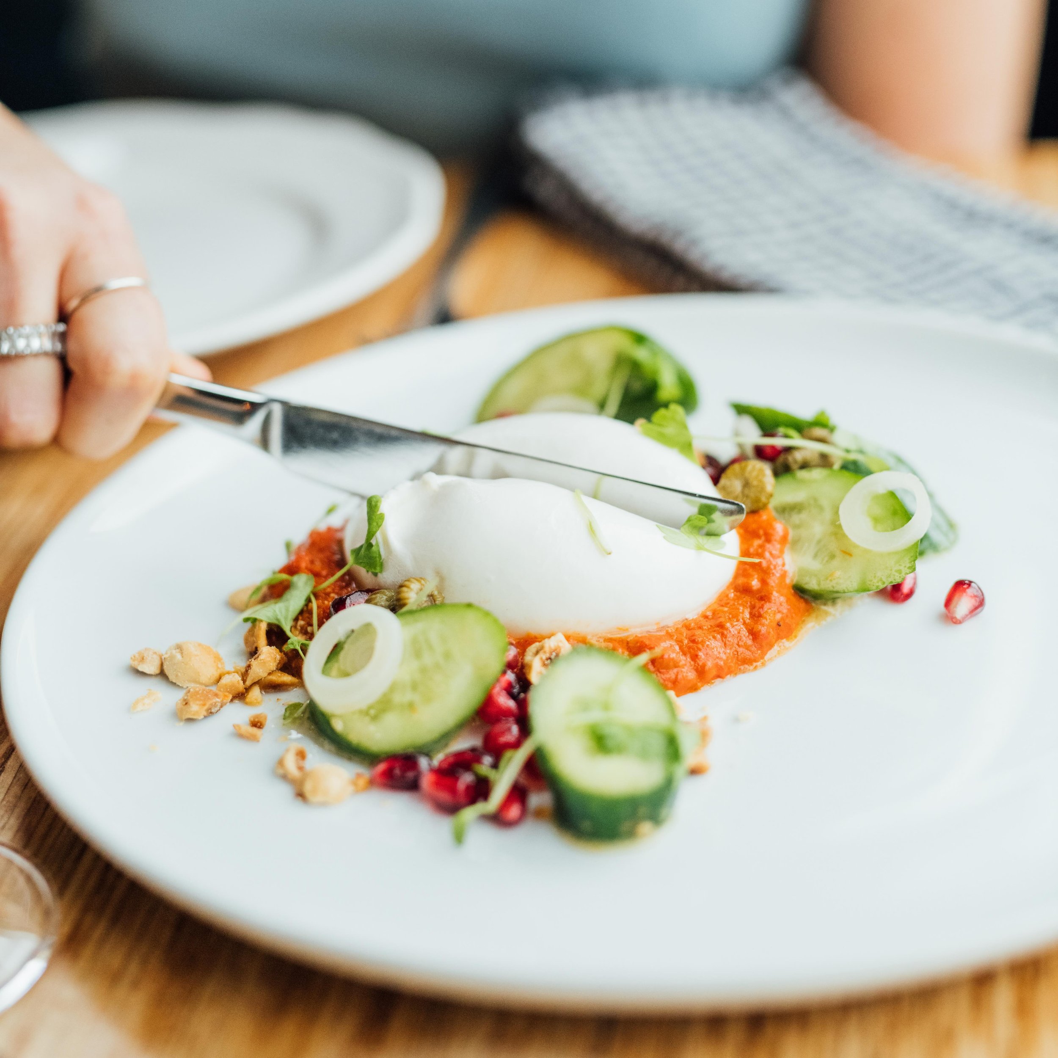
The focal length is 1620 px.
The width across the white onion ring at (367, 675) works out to 2.3 cm.
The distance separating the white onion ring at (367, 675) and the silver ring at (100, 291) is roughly 11.7 cm.
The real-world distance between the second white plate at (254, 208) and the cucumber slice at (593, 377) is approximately 23.8 cm.
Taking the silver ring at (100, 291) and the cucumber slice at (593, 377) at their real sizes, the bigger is the cucumber slice.
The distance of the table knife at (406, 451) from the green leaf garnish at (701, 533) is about 7.1 cm.
